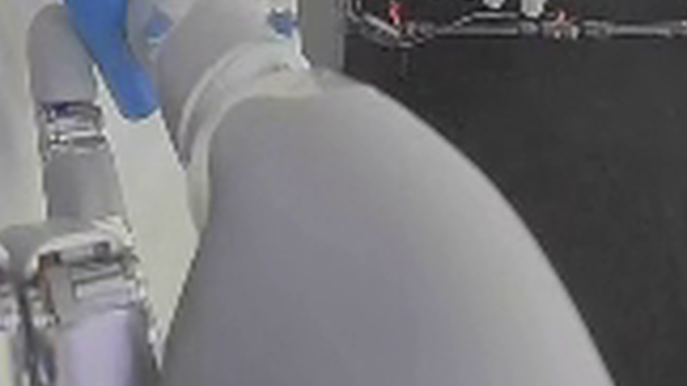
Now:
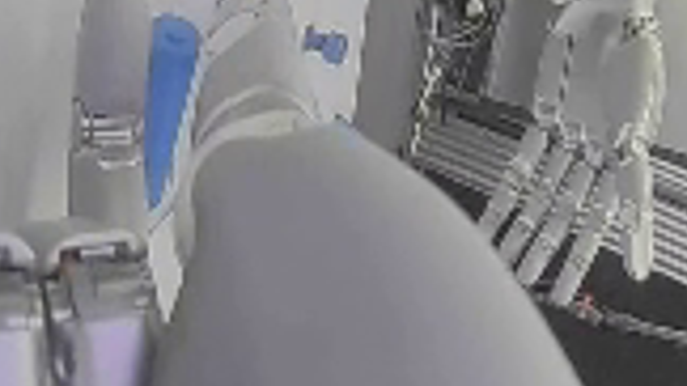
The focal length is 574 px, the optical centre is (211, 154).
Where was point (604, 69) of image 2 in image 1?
out of view
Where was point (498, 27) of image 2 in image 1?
out of view
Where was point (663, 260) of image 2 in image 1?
out of view
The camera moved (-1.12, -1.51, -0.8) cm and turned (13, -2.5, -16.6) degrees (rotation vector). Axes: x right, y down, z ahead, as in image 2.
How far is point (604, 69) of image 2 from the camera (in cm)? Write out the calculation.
Match in image 1: out of view, so can't triangulate
Depth by eye ~ 32.9 cm
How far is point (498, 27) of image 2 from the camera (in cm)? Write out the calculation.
Match in image 1: out of view, so can't triangulate
Depth by eye ~ 89.7 cm
